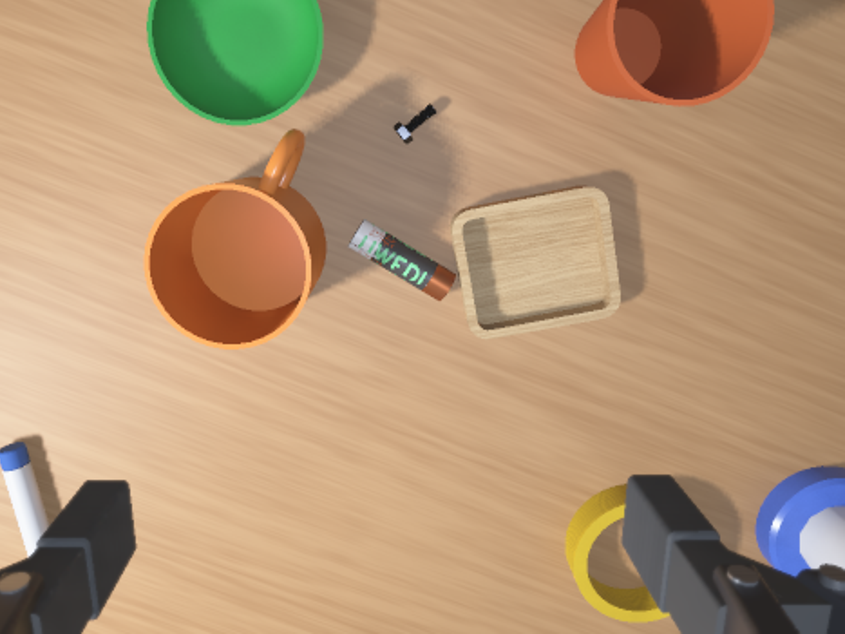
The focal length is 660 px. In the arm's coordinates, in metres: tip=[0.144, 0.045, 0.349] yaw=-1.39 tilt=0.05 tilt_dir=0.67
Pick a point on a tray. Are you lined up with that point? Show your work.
Tray: pixel (536, 261)
Spot straight below the gripper: (388, 270)
Error right in the picture ≈ 0.098 m
Error up in the picture ≈ 0.003 m
Picture right, in the arm's axes = (cos(yaw), sin(yaw)) = (cos(-1.39), sin(-1.39)) = (0.180, -0.984)
Picture up, in the arm's axes = (-sin(yaw), cos(yaw)) = (0.984, 0.180)
Move = error right · picture right + error up · picture up = 0.098 · (0.180, -0.984) + 0.003 · (0.984, 0.180) = (0.021, -0.096) m
New position = tip + move = (0.144, 0.045) + (0.021, -0.096) = (0.165, -0.051) m
Distance to move = √(0.021² + (-0.096)²) = 0.098 m
Lined up (within 0.02 m)? 0.098 ≥ 0.02, so no
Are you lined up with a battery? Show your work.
Battery: pixel (402, 259)
Spot straight below the gripper: (388, 270)
Error right in the picture ≈ 0.009 m
Error up in the picture ≈ 0.007 m
Picture right, in the arm's axes = (cos(yaw), sin(yaw)) = (cos(-1.39), sin(-1.39)) = (0.180, -0.984)
Picture up, in the arm's axes = (-sin(yaw), cos(yaw)) = (0.984, 0.180)
Move = error right · picture right + error up · picture up = 0.009 · (0.180, -0.984) + 0.007 · (0.984, 0.180) = (0.009, -0.008) m
New position = tip + move = (0.144, 0.045) + (0.009, -0.008) = (0.153, 0.037) m
Distance to move = √(0.009² + (-0.008)²) = 0.012 m
Lined up (within 0.02 m)? 0.012 < 0.02, so yes
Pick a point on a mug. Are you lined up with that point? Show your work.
Mug: pixel (237, 256)
Spot straight below the gripper: (388, 270)
Error right in the picture ≈ -0.099 m
Error up in the picture ≈ 0.008 m
Picture right, in the arm's axes = (cos(yaw), sin(yaw)) = (cos(-1.39), sin(-1.39)) = (0.180, -0.984)
Picture up, in the arm's axes = (-sin(yaw), cos(yaw)) = (0.984, 0.180)
Move = error right · picture right + error up · picture up = -0.099 · (0.180, -0.984) + 0.008 · (0.984, 0.180) = (-0.010, 0.099) m
New position = tip + move = (0.144, 0.045) + (-0.010, 0.099) = (0.134, 0.144) m
Distance to move = √((-0.010)² + 0.099²) = 0.100 m
Lined up (within 0.02 m)? 0.100 ≥ 0.02, so no
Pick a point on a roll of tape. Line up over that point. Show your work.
Roll of tape: pixel (576, 555)
Spot straight below the gripper: (388, 270)
Error right in the picture ≈ 0.130 m
Error up in the picture ≈ -0.198 m
Picture right, in the arm's axes = (cos(yaw), sin(yaw)) = (cos(-1.39), sin(-1.39)) = (0.180, -0.984)
Picture up, in the arm's axes = (-sin(yaw), cos(yaw)) = (0.984, 0.180)
Move = error right · picture right + error up · picture up = 0.130 · (0.180, -0.984) + (-0.198) · (0.984, 0.180) = (-0.171, -0.164) m
New position = tip + move = (0.144, 0.045) + (-0.171, -0.164) = (-0.027, -0.119) m
Distance to move = √((-0.171)² + (-0.164)²) = 0.237 m
Lined up before the move (within 0.02 m)? 0.237 ≥ 0.02, so no
